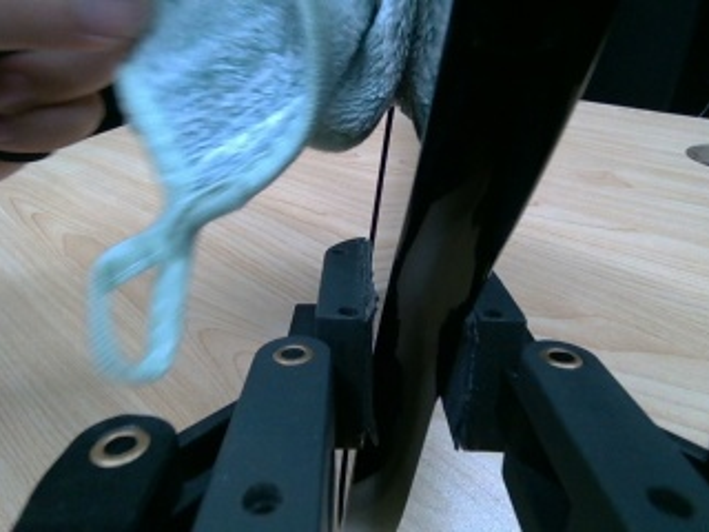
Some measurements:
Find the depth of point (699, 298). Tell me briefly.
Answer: Point (699, 298) lies at roughly 25.2 cm from the camera.
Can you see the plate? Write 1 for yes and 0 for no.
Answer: 0
